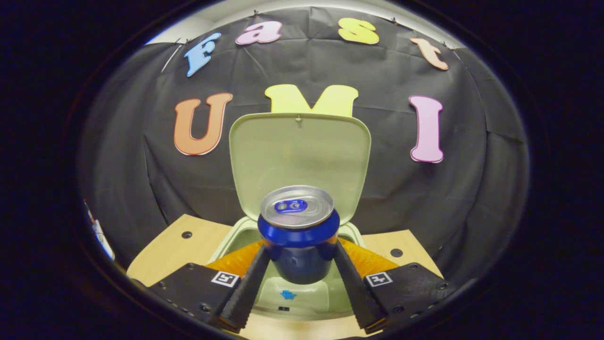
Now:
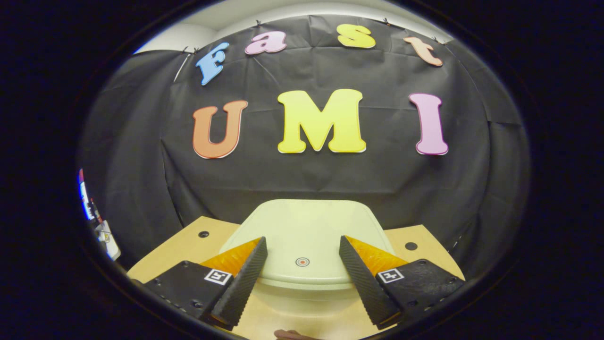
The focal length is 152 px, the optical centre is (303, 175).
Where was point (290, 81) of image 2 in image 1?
[280, 74]
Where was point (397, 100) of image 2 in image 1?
[395, 101]
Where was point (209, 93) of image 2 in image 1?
[193, 84]
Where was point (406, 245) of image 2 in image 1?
[392, 252]
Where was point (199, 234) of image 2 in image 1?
[182, 234]
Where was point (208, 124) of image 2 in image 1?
[190, 118]
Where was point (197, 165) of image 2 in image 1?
[178, 162]
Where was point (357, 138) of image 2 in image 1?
hidden
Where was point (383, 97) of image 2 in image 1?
[381, 96]
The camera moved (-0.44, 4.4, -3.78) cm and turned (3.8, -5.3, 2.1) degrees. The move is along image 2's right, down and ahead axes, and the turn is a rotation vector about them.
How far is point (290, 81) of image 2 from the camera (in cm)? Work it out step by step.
Match in image 1: (280, 74)
Lens distortion: too large to triangulate
Depth by eye ≈ 52.8 cm
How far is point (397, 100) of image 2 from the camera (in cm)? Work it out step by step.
Match in image 1: (395, 101)
Lens distortion: too large to triangulate
Depth by eye ≈ 44.6 cm
